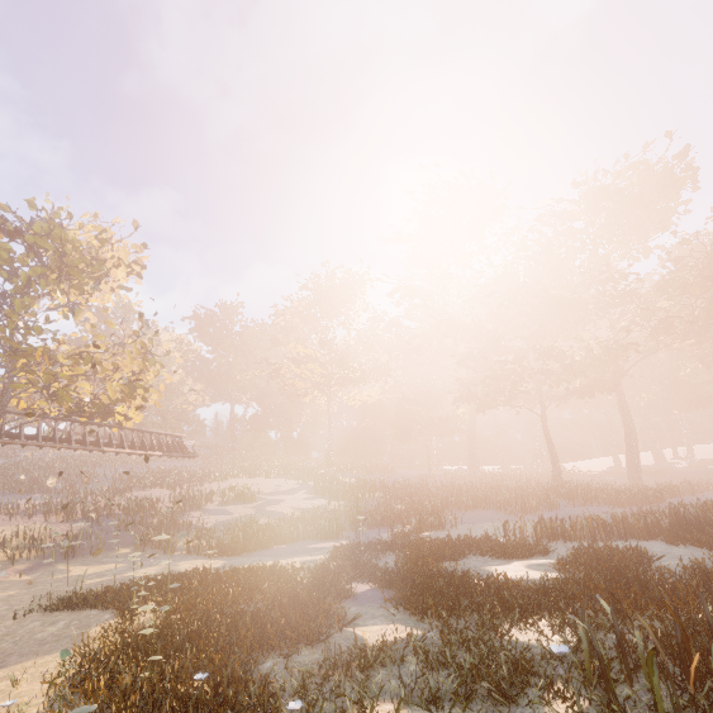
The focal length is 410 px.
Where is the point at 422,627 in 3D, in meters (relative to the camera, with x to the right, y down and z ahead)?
(1.38, 5.69, 8.25)

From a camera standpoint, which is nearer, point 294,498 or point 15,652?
point 15,652

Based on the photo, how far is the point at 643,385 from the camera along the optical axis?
59.8 metres

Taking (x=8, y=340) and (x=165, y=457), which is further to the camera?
(x=165, y=457)

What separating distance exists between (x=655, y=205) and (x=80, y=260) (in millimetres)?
54178

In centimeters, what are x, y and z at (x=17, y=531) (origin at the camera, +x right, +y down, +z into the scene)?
(-2100, 1086, 2422)

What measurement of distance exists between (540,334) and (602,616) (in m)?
36.0

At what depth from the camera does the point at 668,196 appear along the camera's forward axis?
4657 cm

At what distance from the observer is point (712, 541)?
13716 mm

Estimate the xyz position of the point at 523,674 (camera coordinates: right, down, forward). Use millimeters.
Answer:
(2480, 4726, 5837)

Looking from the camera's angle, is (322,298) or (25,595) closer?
(25,595)

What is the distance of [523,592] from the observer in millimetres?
9722

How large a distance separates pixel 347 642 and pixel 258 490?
32.2 metres

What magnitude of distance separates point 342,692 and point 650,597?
7.13 m

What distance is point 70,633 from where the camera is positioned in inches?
386

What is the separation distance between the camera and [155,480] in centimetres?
4187

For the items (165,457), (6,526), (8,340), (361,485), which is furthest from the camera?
(165,457)

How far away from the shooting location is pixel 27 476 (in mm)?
41618

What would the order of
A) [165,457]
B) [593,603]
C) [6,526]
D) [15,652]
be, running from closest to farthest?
[593,603] < [15,652] < [6,526] < [165,457]

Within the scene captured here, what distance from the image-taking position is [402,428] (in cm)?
5355

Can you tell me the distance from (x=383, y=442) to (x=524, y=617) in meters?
69.4

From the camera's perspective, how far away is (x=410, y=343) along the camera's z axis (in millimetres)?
48711

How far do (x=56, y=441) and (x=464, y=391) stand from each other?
40339 millimetres
